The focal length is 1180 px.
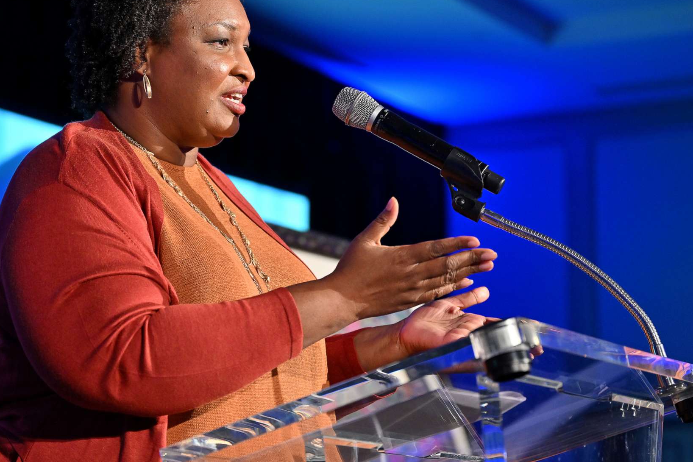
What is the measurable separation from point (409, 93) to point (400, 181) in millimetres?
598

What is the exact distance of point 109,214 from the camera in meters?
1.32

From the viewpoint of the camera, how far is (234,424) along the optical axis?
3.62 feet

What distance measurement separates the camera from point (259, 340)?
4.08ft

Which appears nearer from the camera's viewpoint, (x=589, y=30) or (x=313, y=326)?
(x=313, y=326)

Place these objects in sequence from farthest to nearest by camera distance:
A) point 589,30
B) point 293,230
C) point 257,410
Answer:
point 589,30, point 293,230, point 257,410

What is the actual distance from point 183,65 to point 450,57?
574cm

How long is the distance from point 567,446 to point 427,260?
260mm

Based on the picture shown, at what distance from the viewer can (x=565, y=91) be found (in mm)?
8091

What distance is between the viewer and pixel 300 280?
1668 mm

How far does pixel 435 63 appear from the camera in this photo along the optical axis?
24.1 feet

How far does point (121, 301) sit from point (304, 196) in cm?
574

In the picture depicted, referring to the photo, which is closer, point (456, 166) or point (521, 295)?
point (456, 166)

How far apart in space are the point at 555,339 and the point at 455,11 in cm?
557

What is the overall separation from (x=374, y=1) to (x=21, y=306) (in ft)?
17.1

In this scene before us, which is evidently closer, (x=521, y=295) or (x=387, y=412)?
(x=387, y=412)

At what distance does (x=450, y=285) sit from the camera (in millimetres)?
1231

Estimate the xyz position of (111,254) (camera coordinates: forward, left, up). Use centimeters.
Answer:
(127, 25, -3)

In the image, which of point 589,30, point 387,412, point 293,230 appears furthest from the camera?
point 589,30

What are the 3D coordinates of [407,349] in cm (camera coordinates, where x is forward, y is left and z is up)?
(159, -8, -16)

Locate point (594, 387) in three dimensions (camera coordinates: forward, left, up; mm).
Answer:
(1182, -244, -154)

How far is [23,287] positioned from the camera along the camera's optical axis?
4.11ft

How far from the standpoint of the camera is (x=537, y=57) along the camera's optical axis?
7.34 m
